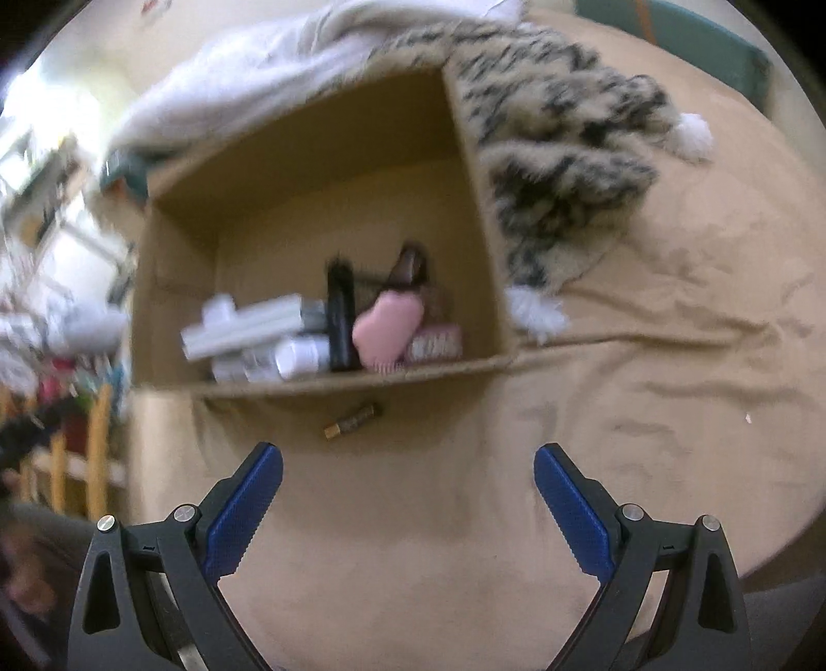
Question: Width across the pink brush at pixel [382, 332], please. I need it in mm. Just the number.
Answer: 37

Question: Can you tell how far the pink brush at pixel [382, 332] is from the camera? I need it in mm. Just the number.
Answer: 203

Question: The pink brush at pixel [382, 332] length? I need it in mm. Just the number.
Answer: 54

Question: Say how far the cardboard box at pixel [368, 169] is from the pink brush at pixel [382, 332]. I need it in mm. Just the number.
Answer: 155

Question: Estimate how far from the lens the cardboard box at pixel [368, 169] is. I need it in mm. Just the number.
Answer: 242

